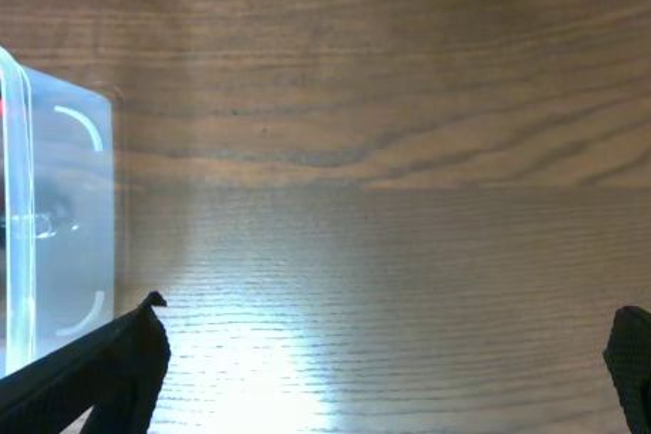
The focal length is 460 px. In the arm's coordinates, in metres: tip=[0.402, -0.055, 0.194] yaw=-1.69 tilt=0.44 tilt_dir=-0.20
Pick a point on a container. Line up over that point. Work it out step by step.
Container: at (53, 125)
Spot straight below the gripper: (371, 232)
Offset right in the picture ≈ -0.200 m
Offset up in the picture ≈ 0.066 m
Picture right, in the arm's axes = (cos(yaw), sin(yaw)) = (cos(-1.69), sin(-1.69)) = (-0.119, -0.993)
Picture up, in the arm's axes = (-sin(yaw), cos(yaw)) = (0.993, -0.119)
Move = offset right * picture right + offset up * picture up = -0.200 * (-0.119, -0.993) + 0.066 * (0.993, -0.119) = (0.089, 0.191) m
Target = tip + move = (0.402, -0.055) + (0.089, 0.191) = (0.491, 0.136) m
Length of the move = sqrt(0.089^2 + 0.191^2) = 0.211 m
Already lined up (within 0.02 m)? 0.211 >= 0.02, so no
